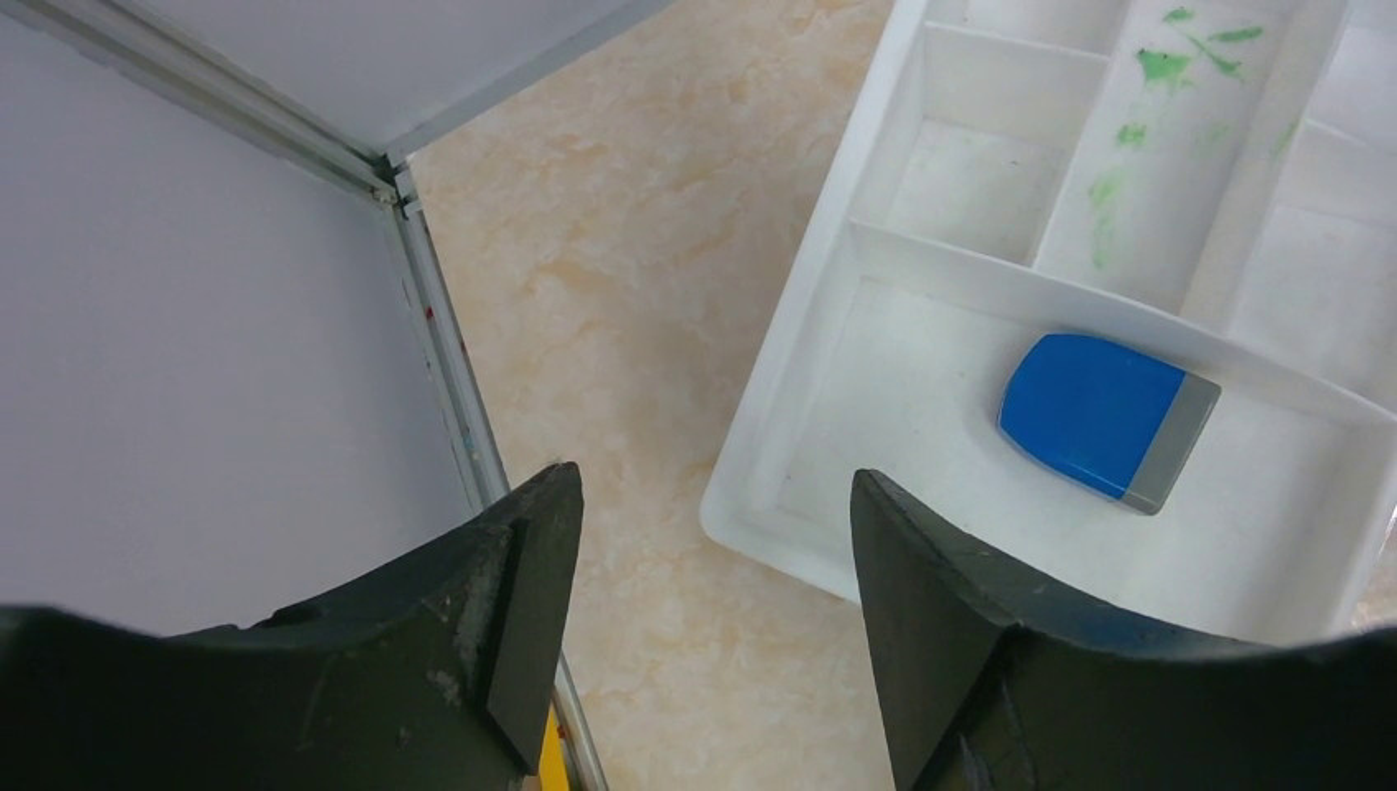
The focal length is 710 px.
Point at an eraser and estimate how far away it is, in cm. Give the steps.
Location: (1102, 412)
Edge pixels: (1069, 477), (1133, 349)
Size in pixels = √((1133 - 1069)² + (477 - 349)²) = 143 px
Real size ≈ 4.2 cm
Distance from the camera = focal length × real size / size in pixels = 710 × 4.2 / 143 = 20.9 cm
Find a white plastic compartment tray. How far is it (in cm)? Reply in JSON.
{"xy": [1112, 173], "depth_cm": 23.6}
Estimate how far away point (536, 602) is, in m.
0.114
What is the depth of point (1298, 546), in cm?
20.7
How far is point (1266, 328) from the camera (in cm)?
21.8
